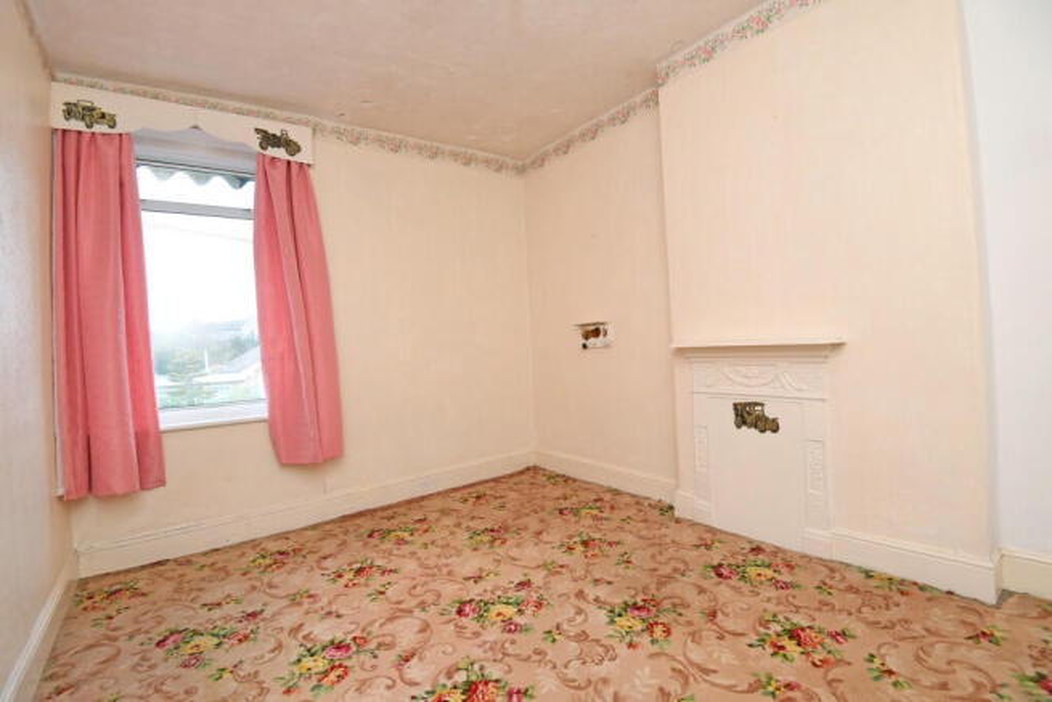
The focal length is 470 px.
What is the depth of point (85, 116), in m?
2.32
